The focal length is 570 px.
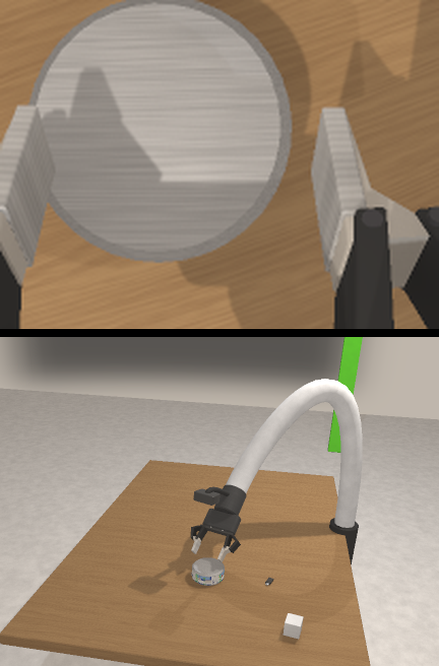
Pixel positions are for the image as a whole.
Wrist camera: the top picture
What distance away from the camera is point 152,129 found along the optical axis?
0.171 m

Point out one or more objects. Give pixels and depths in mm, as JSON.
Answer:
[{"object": "can", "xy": [163, 129], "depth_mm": 171}]

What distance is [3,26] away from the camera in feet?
0.681

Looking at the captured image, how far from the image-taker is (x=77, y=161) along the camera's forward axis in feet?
0.562

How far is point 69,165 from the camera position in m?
0.171
